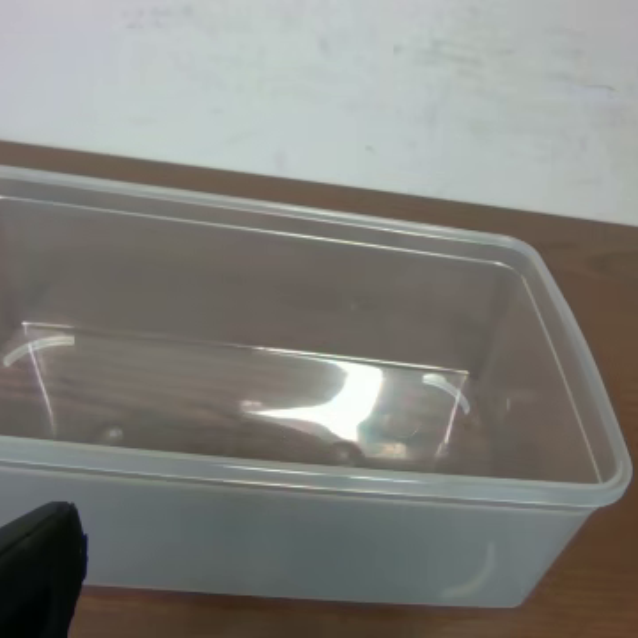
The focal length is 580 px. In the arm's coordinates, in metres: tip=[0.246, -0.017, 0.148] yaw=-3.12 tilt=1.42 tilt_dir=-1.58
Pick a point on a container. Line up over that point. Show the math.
Container: at (293, 381)
Where the gripper would land: below the image
Offset right in the image ≈ -0.036 m
Offset up in the image ≈ 0.213 m
Image right, in the arm's axes = (cos(yaw), sin(yaw)) = (cos(-3.12), sin(-3.12)) = (-1.000, -0.022)
Image up, in the arm's axes = (-sin(yaw), cos(yaw)) = (0.022, -1.000)
Move = offset right × image right + offset up × image up = -0.036 × (-1.000, -0.022) + 0.213 × (0.022, -1.000) = (0.041, -0.212) m
New position = tip + move = (0.246, -0.017) + (0.041, -0.212) = (0.287, -0.229) m
Distance to move = √(0.041² + (-0.212)²) = 0.216 m
Lined up before the move (within 0.02 m)? 0.216 ≥ 0.02, so no
